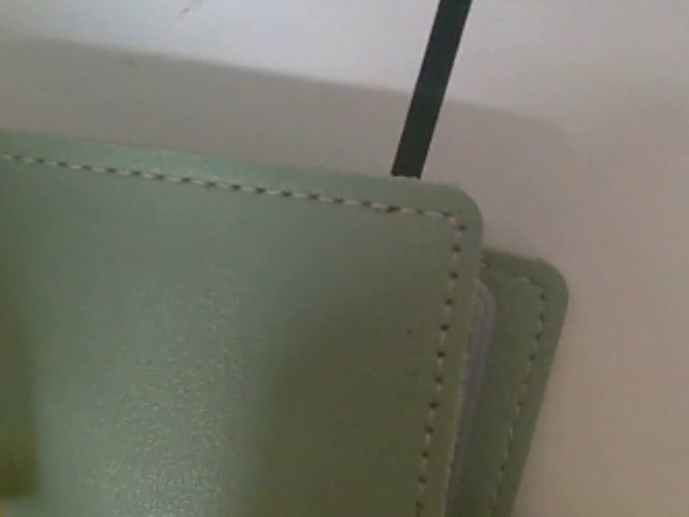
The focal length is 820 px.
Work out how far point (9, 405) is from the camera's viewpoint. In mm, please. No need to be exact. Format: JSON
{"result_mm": 102}
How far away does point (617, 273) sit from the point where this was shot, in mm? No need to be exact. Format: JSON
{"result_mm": 104}
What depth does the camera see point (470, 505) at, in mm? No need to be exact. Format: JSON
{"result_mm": 107}
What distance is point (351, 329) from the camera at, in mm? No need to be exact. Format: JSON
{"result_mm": 91}
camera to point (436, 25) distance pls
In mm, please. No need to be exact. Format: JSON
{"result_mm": 104}
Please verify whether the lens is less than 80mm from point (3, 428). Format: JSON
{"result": false}
